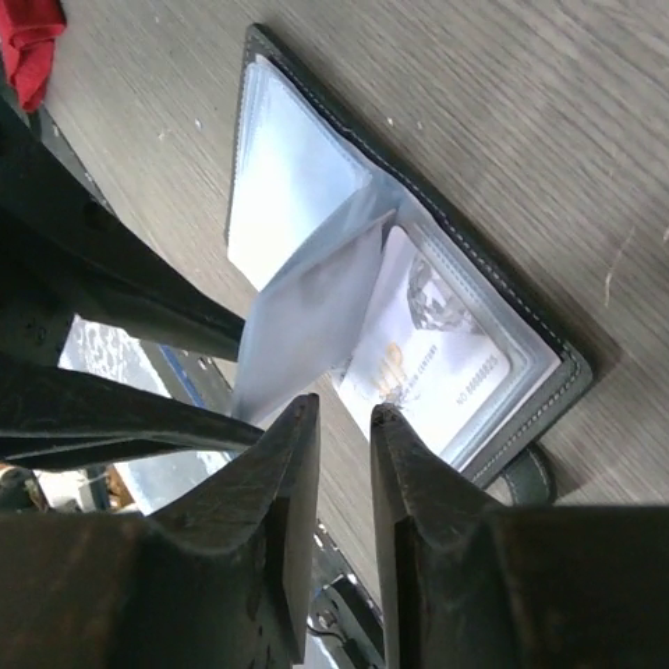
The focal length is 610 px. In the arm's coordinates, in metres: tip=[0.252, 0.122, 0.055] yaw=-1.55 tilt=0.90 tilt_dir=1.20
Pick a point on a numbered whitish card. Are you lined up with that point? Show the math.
Numbered whitish card: at (429, 365)
Spot straight below the gripper: (451, 356)
Offset right in the image ≈ -0.008 m
Offset up in the image ≈ -0.009 m
Image right, in the arm's axes = (cos(yaw), sin(yaw)) = (cos(-1.55), sin(-1.55)) = (0.021, -1.000)
Image up, in the arm's axes = (-sin(yaw), cos(yaw)) = (1.000, 0.021)
Move = offset right × image right + offset up × image up = -0.008 × (0.021, -1.000) + (-0.009) × (1.000, 0.021) = (-0.009, 0.008) m
Target = tip + move = (0.252, 0.122) + (-0.009, 0.008) = (0.243, 0.130) m
Length of the move = √((-0.009)² + 0.008²) = 0.012 m
Lined up (within 0.02 m)? 0.012 < 0.02, so yes
